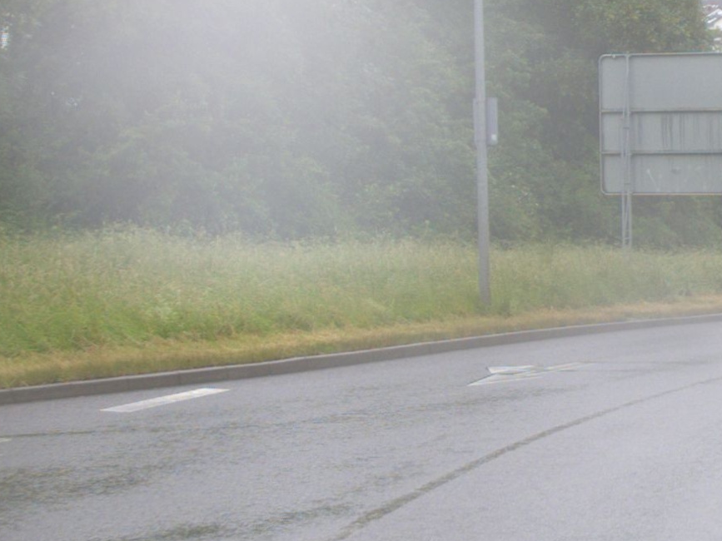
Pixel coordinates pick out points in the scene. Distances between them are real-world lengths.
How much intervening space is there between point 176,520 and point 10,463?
10.6 feet

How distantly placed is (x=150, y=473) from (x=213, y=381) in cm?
844

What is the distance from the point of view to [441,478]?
56.5ft

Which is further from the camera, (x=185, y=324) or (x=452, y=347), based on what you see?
(x=452, y=347)

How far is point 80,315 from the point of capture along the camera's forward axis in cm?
2706

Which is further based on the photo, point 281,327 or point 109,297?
point 281,327

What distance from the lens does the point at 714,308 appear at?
44225mm

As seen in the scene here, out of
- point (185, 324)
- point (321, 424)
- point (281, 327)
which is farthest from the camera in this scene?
point (281, 327)

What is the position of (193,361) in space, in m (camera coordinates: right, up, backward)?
(-1.52, -0.83, -26.19)

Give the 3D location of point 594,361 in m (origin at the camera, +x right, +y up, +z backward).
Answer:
(2.60, -1.01, -31.71)

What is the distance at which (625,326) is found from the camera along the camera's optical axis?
129 feet

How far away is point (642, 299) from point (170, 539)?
30.9m

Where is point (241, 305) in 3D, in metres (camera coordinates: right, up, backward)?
(-1.29, -0.37, -30.82)

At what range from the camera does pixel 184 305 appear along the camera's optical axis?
2948 centimetres

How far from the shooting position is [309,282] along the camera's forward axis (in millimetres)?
37465

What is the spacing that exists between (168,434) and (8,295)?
23.7ft

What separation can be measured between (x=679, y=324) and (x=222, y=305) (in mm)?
13312

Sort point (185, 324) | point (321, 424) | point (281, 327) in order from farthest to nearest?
point (281, 327)
point (185, 324)
point (321, 424)

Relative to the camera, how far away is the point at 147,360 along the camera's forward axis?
2540 cm

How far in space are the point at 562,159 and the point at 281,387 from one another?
163ft

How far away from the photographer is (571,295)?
1644 inches

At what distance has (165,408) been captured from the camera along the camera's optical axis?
23081mm
